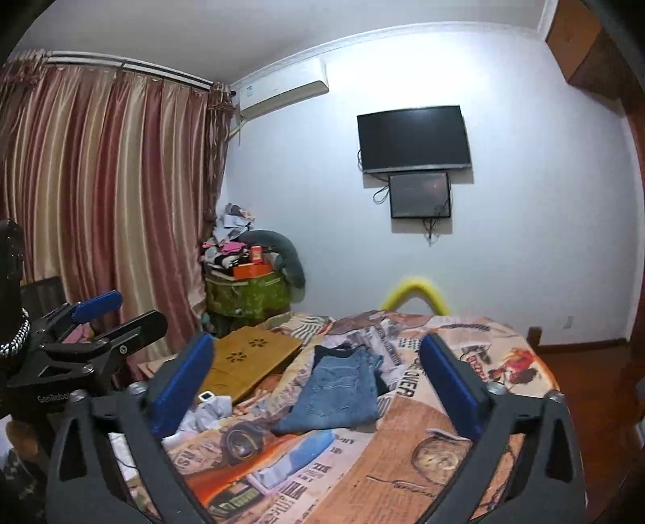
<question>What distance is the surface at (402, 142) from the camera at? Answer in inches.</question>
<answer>54.3</answer>
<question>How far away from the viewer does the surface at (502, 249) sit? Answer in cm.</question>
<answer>125.9</answer>
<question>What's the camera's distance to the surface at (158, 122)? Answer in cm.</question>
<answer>141.2</answer>
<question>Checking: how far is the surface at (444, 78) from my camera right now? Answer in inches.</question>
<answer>46.1</answer>
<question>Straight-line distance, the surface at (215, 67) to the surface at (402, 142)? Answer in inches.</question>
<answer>71.8</answer>
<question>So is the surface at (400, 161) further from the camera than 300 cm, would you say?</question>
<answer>no</answer>
